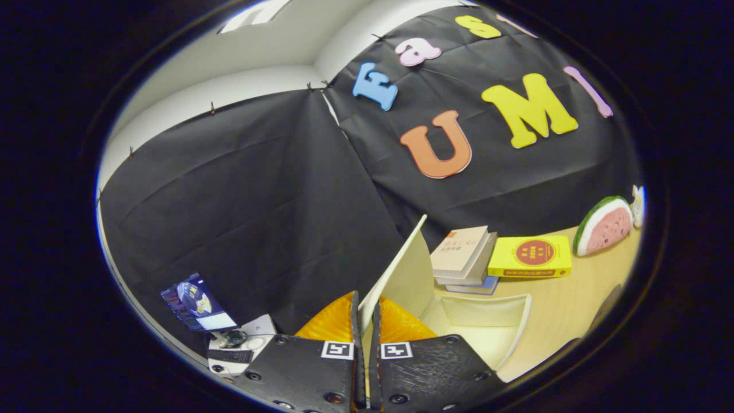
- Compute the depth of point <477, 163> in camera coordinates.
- 0.68 metres
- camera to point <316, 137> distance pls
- 0.95 metres
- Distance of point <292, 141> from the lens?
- 0.87 metres
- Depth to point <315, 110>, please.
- 0.96 metres
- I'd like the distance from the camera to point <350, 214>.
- 0.99 metres
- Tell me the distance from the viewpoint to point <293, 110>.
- 0.88 metres
